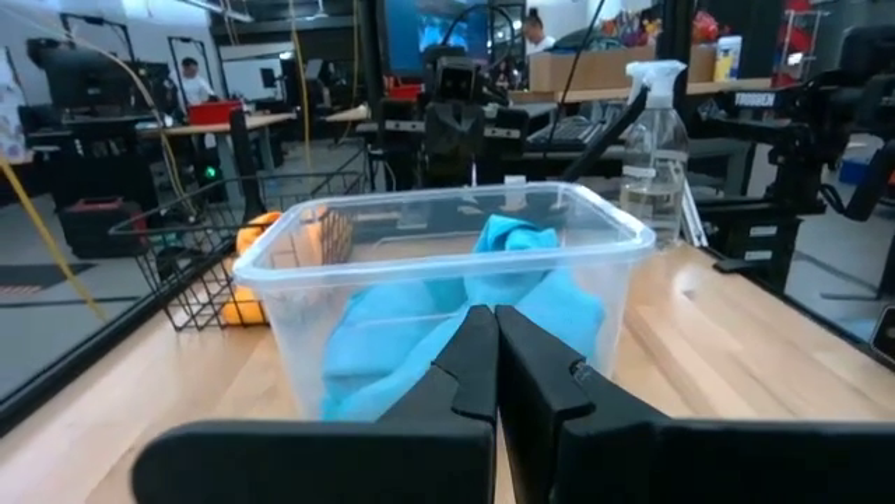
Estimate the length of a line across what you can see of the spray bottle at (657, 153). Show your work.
Physical span ≈ 8.6 cm
Edge pixels: (626, 150), (688, 156)
Apparent span = sqrt((688 - 626)^2 + (156 - 150)^2) = 62 px
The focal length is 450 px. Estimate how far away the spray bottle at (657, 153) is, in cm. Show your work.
Depth = focal length * physical span / apparent span = 450 * 8.6 / 62 = 62.4 cm
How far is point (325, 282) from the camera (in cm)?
24.7
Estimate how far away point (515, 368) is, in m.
0.081
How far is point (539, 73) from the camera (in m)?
2.437
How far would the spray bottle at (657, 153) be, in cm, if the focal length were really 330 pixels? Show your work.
Depth = focal length * physical span / apparent span = 330 * 8.6 / 62 = 45.8 cm
